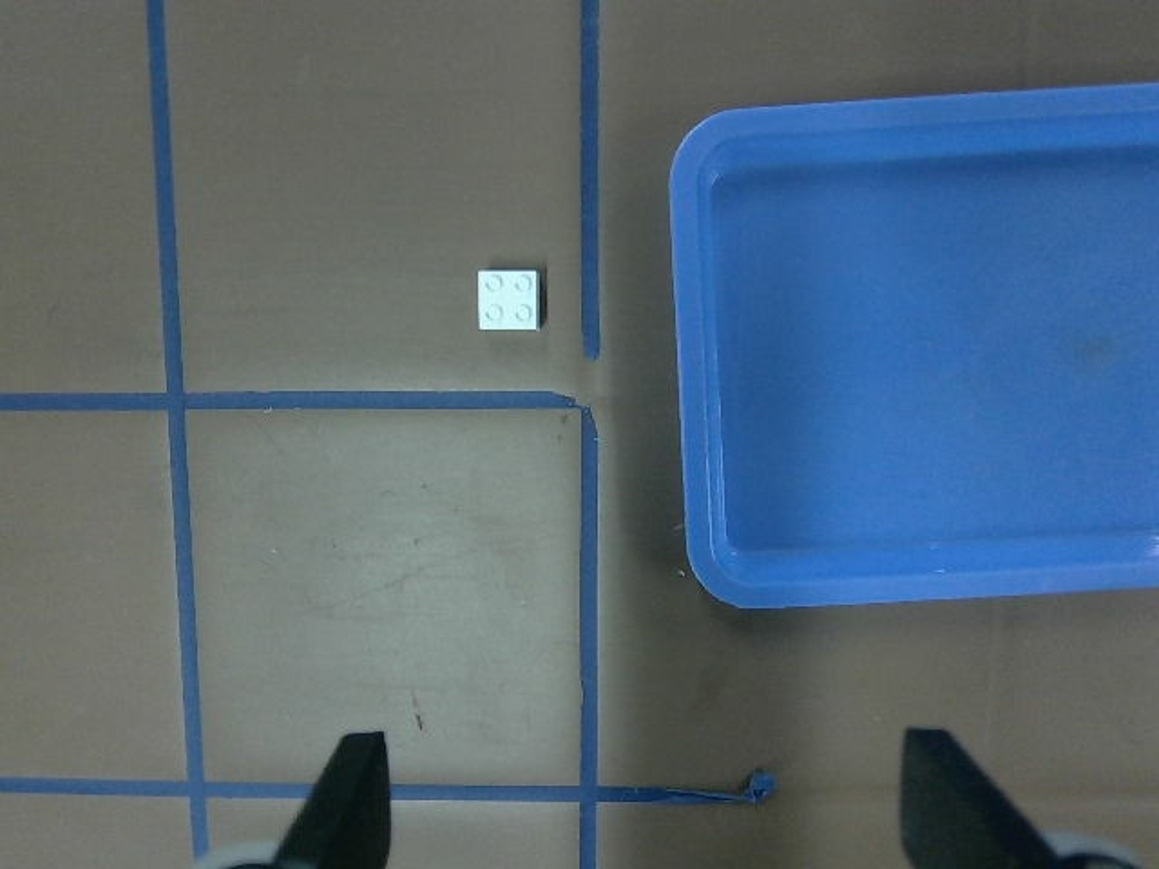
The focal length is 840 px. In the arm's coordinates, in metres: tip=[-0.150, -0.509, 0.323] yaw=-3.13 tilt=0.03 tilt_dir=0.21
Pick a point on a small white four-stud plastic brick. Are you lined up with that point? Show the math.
Small white four-stud plastic brick: pixel (509, 294)
Where the gripper would land: (621, 473)
Gap right in the image ~ -0.062 m
Gap up in the image ~ 0.104 m
Image right, in the arm's axes = (cos(yaw), sin(yaw)) = (cos(-3.13), sin(-3.13)) = (-1.000, -0.012)
Image up, in the arm's axes = (-sin(yaw), cos(yaw)) = (0.012, -1.000)
Move = gap right * image right + gap up * image up = -0.062 * (-1.000, -0.012) + 0.104 * (0.012, -1.000) = (0.063, -0.103) m
Goal = tip + move = (-0.150, -0.509) + (0.063, -0.103) = (-0.087, -0.612) m
Distance to move = sqrt(0.063**2 + (-0.103)**2) = 0.121 m
Lined up (within 0.02 m)? 0.121 >= 0.02, so no
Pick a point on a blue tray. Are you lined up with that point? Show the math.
Blue tray: pixel (919, 279)
Where the gripper would land: (621, 473)
Gap right in the image ~ 0.166 m
Gap up in the image ~ 0.109 m
Image right, in the arm's axes = (cos(yaw), sin(yaw)) = (cos(-3.13), sin(-3.13)) = (-1.000, -0.012)
Image up, in the arm's axes = (-sin(yaw), cos(yaw)) = (0.012, -1.000)
Move = gap right * image right + gap up * image up = 0.166 * (-1.000, -0.012) + 0.109 * (0.012, -1.000) = (-0.165, -0.111) m
Goal = tip + move = (-0.150, -0.509) + (-0.165, -0.111) = (-0.315, -0.620) m
Distance to move = sqrt((-0.165)**2 + (-0.111)**2) = 0.199 m
Lined up (within 0.02 m)? 0.199 >= 0.02, so no
